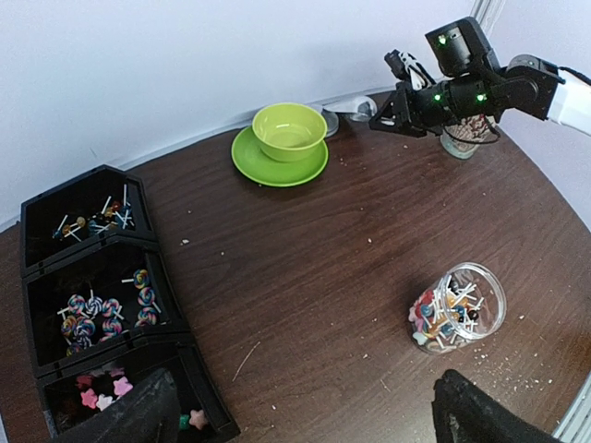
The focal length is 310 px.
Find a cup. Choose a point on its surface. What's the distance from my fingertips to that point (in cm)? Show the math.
Where the fingertips would meet: at (306, 392), depth ≈ 9.3 cm
Cup: at (290, 129), depth ≈ 49.9 cm
Forward = object depth - fingertip depth = 49.9 - 9.3 = 40.6 cm
Right of the fingertips ≈ -2.3 cm
Down from the fingertips ≈ -22.2 cm
Straight-line distance = √(forward² + right² + down²) = √(40.6² + (-2.3)² + (-22.2)²) = 46.3 cm
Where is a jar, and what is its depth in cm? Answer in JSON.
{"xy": [466, 291], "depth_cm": 33.0}
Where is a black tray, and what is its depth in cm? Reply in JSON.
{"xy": [175, 353], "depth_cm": 31.0}
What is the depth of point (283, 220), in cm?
43.0
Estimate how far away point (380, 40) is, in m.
0.539
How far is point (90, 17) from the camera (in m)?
0.261
